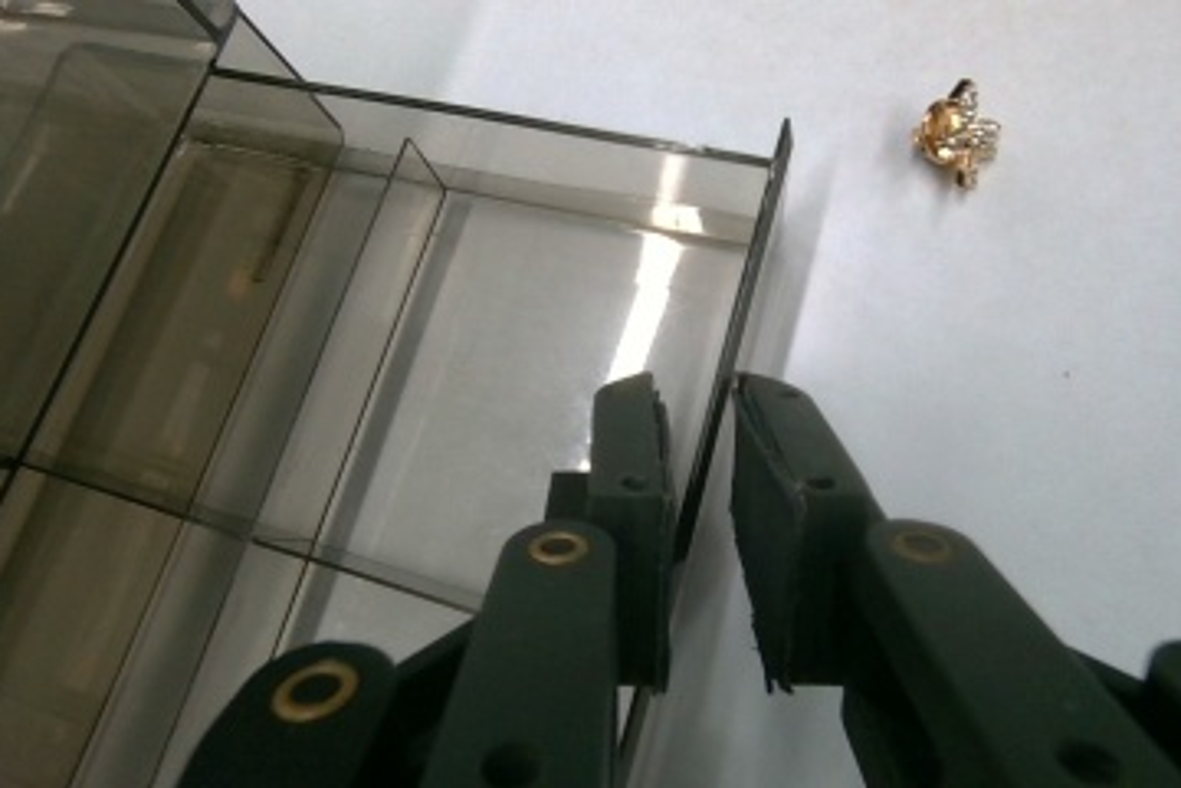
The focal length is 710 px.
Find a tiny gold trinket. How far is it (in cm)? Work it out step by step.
Pixel: (959, 136)
Edge pixels: (936, 165), (980, 108)
Apparent size = √((980 - 936)² + (165 - 108)²) = 72 px
Real size ≈ 1.2 cm
Distance = focal length × real size / apparent size = 710 × 1.2 / 72 = 11.8 cm
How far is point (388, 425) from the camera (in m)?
0.12
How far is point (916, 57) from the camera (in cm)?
13.5
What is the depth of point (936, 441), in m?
0.12
